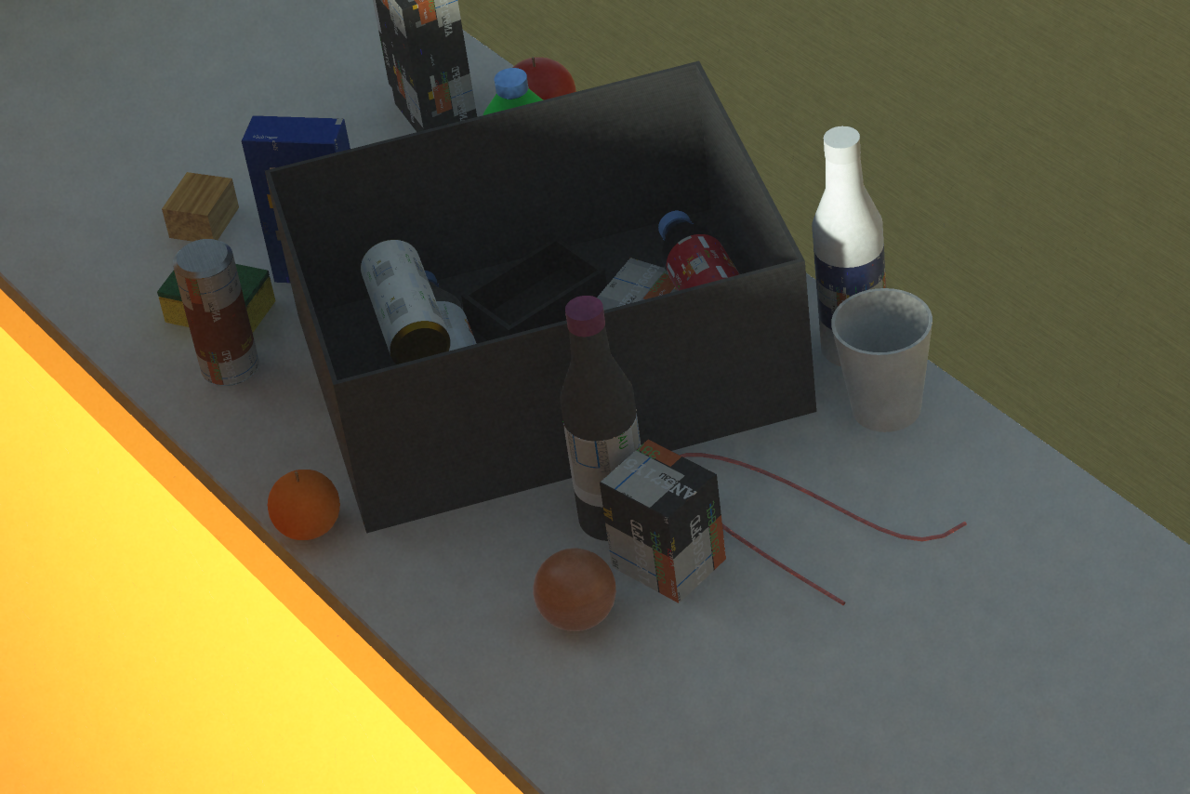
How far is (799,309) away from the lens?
2.489 metres

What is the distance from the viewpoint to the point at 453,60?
2.863 meters

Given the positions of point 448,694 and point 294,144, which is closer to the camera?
point 448,694

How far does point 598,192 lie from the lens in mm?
2736

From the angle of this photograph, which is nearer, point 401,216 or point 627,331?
point 627,331

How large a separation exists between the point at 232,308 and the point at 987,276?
156.8 cm

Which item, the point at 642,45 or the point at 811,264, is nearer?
the point at 811,264

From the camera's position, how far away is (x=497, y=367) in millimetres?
2441

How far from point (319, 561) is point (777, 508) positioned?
386 mm

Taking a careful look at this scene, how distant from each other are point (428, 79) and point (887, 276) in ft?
4.077

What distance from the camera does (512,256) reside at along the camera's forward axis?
9.043 feet

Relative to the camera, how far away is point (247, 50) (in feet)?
10.033

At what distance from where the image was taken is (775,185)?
4.135m

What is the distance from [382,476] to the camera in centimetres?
248.4

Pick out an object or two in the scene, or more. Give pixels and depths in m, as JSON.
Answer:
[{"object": "block", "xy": [200, 207], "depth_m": 2.815}, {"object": "can", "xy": [216, 311], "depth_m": 2.615}]

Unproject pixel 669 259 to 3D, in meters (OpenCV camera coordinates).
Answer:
(0.066, -0.121, 2.630)

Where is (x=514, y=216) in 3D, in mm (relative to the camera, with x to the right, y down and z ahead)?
(-73, -165, 2727)

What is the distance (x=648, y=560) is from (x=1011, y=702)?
31.6 cm
